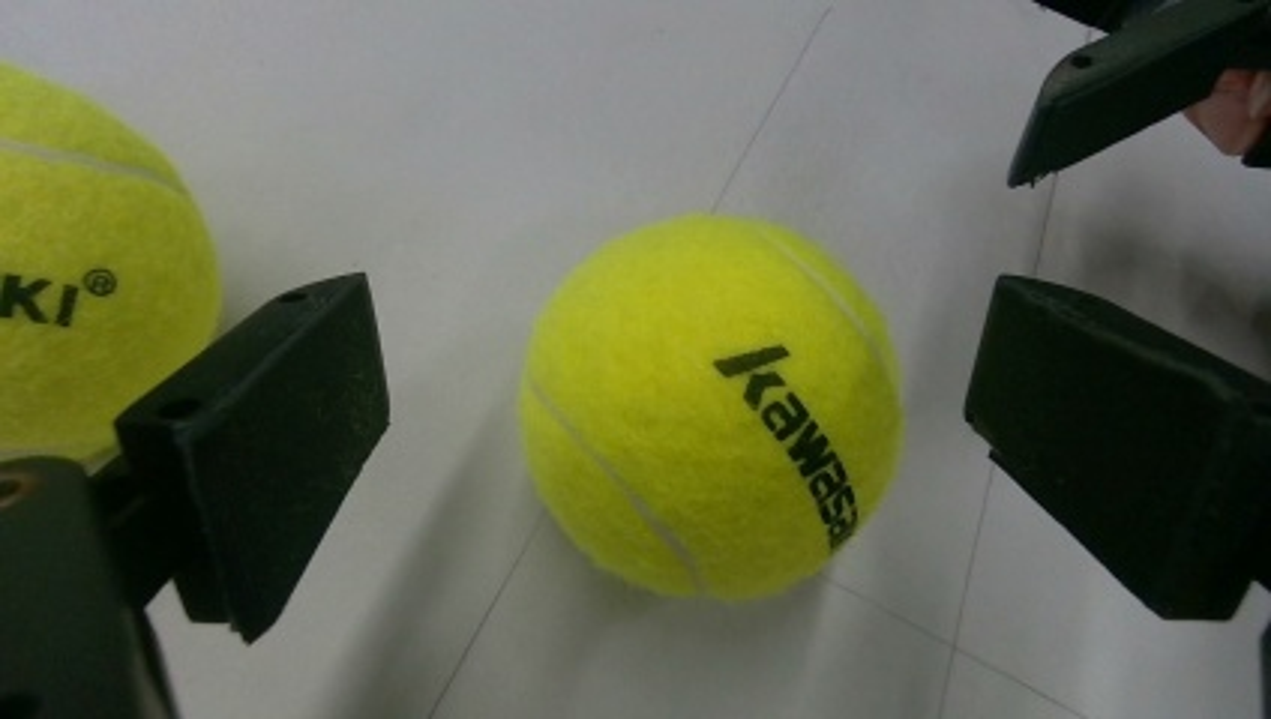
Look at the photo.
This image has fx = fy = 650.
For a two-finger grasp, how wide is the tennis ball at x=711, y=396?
6.0 cm.
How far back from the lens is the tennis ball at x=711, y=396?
8.7 cm.
